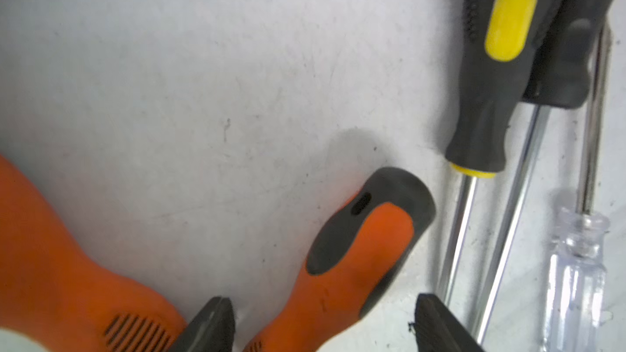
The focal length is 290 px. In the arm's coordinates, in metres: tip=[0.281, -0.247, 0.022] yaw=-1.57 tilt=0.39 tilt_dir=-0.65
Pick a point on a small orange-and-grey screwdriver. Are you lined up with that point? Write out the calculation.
Small orange-and-grey screwdriver: at (353, 254)
Going straight down, the gripper lands at: (313, 305)
Gap right in the image: about 0.008 m
Gap up in the image: about 0.023 m
Image right, in the arm's axes = (cos(yaw), sin(yaw)) = (cos(-1.57), sin(-1.57)) = (0.001, -1.000)
Image up, in the arm's axes = (-sin(yaw), cos(yaw)) = (1.000, 0.001)
Move = gap right * image right + gap up * image up = 0.008 * (0.001, -1.000) + 0.023 * (1.000, 0.001) = (0.023, -0.008) m
Goal = tip + move = (0.281, -0.247) + (0.023, -0.008) = (0.304, -0.255) m
Length of the move = sqrt(0.023^2 + (-0.008)^2) = 0.024 m
Lined up (within 0.02 m)? 0.024 >= 0.02, so no
